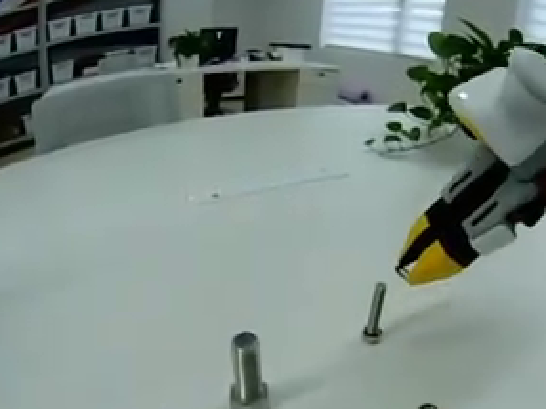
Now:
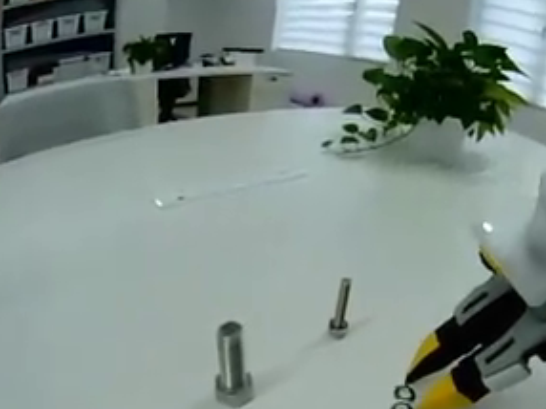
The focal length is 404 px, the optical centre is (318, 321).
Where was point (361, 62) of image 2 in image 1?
[408, 59]
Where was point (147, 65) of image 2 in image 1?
[194, 59]
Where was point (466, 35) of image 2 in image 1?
[512, 33]
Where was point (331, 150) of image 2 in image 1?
[373, 148]
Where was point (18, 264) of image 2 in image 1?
[47, 258]
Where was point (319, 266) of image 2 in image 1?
[353, 271]
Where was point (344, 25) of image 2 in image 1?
[392, 22]
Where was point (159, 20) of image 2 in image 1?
[205, 14]
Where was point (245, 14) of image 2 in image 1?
[291, 9]
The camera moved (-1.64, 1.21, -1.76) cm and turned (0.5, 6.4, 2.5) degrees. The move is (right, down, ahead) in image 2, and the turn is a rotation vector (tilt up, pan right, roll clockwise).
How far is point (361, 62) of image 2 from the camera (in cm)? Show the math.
Match in image 1: (408, 59)
Lens distortion: too large to triangulate
Depth by eye ≈ 289.1 cm
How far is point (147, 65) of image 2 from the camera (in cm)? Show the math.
Match in image 1: (194, 59)
Lens distortion: too large to triangulate
Depth by eye ≈ 241.7 cm
